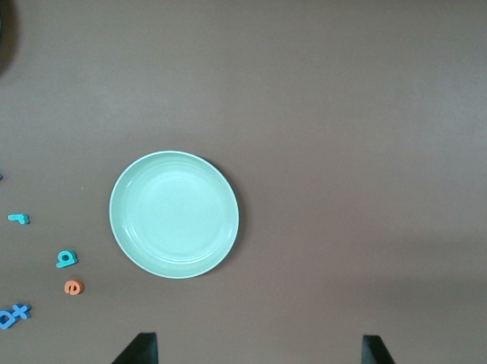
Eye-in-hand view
Question: Judging by the image, how wide do you think the pale green plate is in cm? Format: JSON
Answer: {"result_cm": 19.9}

Question: How much distance separates the camera from the pale green plate in cm? Format: JSON
Answer: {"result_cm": 54.8}

